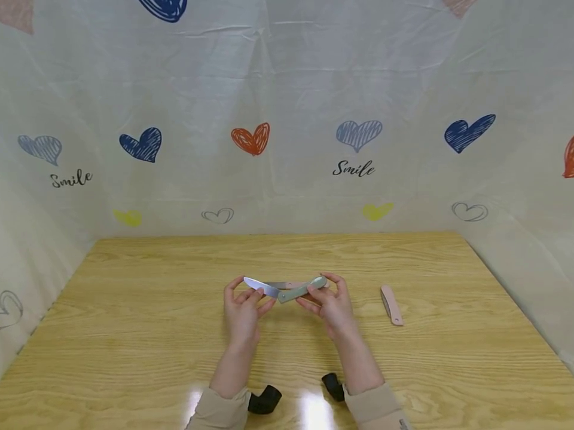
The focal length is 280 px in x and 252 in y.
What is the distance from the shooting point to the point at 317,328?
0.571m

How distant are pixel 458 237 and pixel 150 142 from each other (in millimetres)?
831

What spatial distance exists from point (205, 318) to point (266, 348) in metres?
0.148

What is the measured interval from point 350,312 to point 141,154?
0.507 metres

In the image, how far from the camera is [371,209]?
723 millimetres

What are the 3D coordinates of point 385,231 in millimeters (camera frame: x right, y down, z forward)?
(278, 52, 810)

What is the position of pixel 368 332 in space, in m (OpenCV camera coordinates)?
(0.163, 0.262, 0.569)

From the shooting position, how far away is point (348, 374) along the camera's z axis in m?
0.417

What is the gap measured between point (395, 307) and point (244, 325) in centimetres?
34.3

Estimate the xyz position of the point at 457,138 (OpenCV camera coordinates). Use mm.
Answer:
(335, -168, 574)

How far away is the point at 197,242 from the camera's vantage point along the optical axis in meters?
0.753

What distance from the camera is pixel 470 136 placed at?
573mm

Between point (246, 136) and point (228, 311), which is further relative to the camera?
point (246, 136)

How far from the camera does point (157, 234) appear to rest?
0.761 meters

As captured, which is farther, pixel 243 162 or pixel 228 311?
pixel 243 162

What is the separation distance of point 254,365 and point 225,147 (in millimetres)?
459

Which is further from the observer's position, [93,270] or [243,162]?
[93,270]

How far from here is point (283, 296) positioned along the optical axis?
0.519m

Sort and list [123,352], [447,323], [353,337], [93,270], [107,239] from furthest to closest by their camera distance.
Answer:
[107,239] > [93,270] > [447,323] > [123,352] > [353,337]

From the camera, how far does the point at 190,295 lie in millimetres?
623

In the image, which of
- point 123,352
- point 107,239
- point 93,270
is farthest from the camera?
point 107,239

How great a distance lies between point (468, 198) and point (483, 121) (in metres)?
0.228

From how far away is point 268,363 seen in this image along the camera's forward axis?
51.0cm
